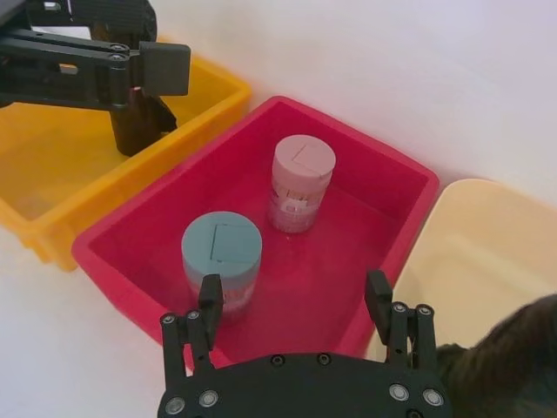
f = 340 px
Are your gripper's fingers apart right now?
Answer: Yes, they're apart.
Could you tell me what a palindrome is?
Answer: A palindrome is a word or phrase that reads the same forwards and backwards, like "level".
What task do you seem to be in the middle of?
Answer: Sorting or picking up small containers
Not the pixel distance, the real one: how far is the spot at pixel 236,194 from the spot at pixel 24,238? Roughly is fine. Don't use digits.
Answer: eighteen centimetres
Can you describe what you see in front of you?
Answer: A black gripper is over a red bin holding two round lidded containers, one with a blue-grey lid and one with a pink lid, with a yellow bin to the left, a cream one to the right and another black robotic part at the upper left.
